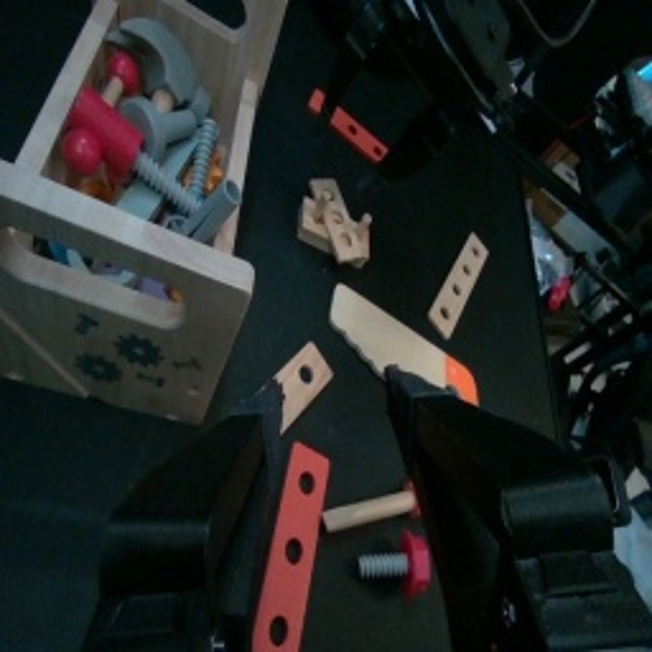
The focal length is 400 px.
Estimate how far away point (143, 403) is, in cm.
24.0
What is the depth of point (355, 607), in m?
0.267
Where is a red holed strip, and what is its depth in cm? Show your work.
Pixel: (286, 584)
Edge pixels: (270, 546), (315, 553)
Size in pixels = sqrt((315 - 270)^2 + (553 - 546)^2) = 46 px
Physical size ≈ 3.1 cm
Depth = focal length * physical size / size in pixels = 400 * 3.1 / 46 = 27.0 cm
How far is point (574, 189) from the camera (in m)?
0.632
